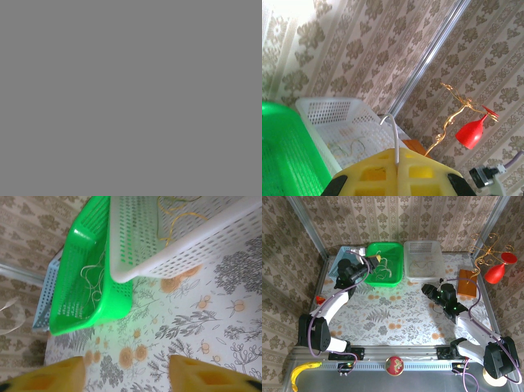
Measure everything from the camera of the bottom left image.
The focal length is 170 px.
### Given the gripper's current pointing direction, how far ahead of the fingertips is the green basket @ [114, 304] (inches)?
Around 8.4 inches to go.

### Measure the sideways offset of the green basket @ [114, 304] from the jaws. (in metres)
It's 0.018 metres to the left.

